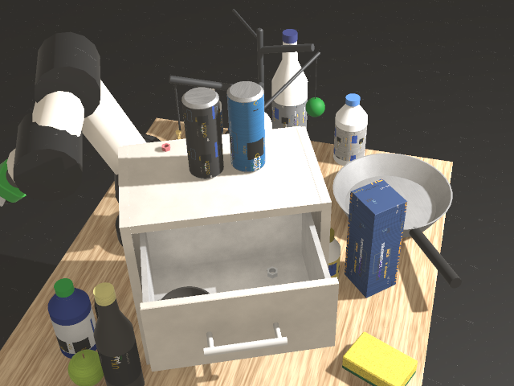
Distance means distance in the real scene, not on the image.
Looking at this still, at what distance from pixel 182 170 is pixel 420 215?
1.913ft

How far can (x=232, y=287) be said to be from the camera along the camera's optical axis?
45.19 inches

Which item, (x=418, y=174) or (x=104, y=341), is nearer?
(x=104, y=341)

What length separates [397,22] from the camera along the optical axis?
3.57 m

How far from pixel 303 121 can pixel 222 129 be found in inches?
8.54

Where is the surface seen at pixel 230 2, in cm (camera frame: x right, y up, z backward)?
(-13.7, 97.4, -378.6)

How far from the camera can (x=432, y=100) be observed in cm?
305.8

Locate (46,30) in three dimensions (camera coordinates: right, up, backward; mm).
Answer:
(-1020, 786, -3601)

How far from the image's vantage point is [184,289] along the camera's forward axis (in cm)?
112.3

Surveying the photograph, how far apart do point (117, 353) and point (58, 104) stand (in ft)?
1.32

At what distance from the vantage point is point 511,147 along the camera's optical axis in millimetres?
2807

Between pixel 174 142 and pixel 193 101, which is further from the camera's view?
pixel 174 142

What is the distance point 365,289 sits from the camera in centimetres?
133.6

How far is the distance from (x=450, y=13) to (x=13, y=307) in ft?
8.21

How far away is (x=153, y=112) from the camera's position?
3047 millimetres

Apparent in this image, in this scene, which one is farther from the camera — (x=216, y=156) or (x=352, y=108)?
(x=352, y=108)

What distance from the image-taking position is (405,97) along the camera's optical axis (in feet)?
10.11

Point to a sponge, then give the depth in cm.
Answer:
(378,363), 120.0 cm
